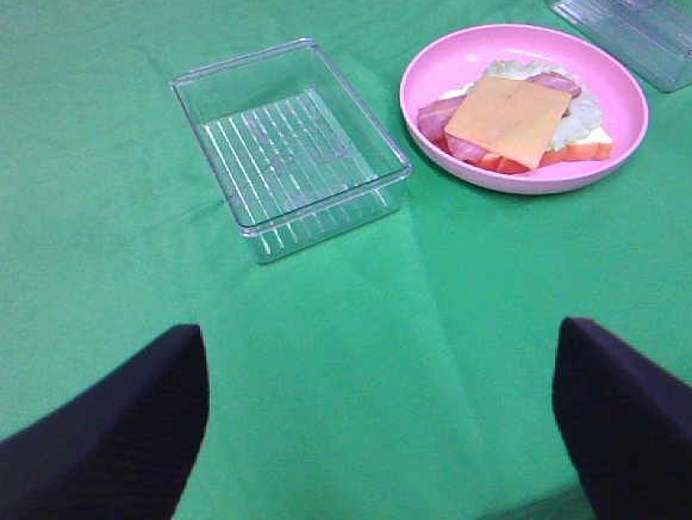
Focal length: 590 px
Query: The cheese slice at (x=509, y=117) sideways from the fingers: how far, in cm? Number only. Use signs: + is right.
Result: +11.4
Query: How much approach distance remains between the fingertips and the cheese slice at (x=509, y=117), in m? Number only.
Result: 0.384
